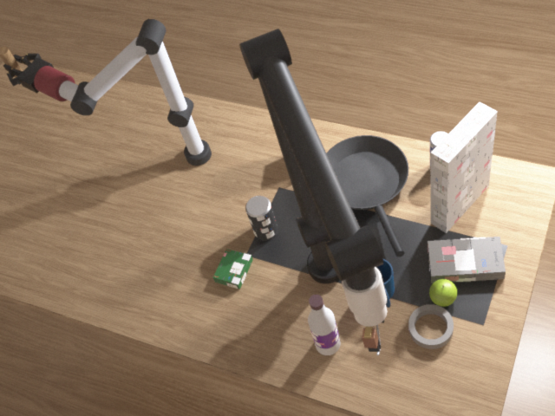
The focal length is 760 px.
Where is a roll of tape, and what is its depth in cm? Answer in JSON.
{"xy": [434, 311], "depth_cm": 180.1}
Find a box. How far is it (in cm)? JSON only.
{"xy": [466, 259], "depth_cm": 183.8}
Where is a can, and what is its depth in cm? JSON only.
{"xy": [261, 217], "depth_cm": 191.3}
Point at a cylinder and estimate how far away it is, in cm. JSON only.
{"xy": [9, 58], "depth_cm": 197.1}
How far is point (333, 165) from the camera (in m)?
2.092
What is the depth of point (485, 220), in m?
1.931
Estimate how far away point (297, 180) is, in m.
1.636
